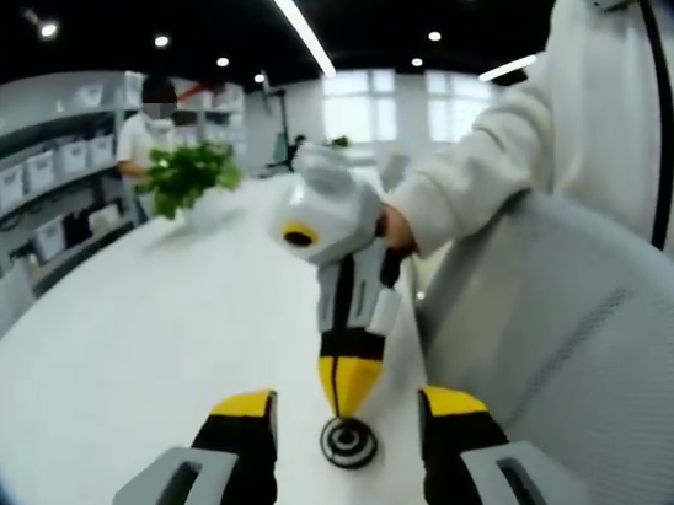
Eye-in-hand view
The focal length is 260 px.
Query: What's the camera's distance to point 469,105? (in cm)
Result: approx. 408.2 cm
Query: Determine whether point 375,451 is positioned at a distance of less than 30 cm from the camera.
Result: yes
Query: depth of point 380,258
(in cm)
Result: approx. 18.2 cm
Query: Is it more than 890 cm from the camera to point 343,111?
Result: no
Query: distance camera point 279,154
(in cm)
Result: approx. 200.2 cm
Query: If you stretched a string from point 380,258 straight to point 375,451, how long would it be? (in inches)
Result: approx. 5.9 in
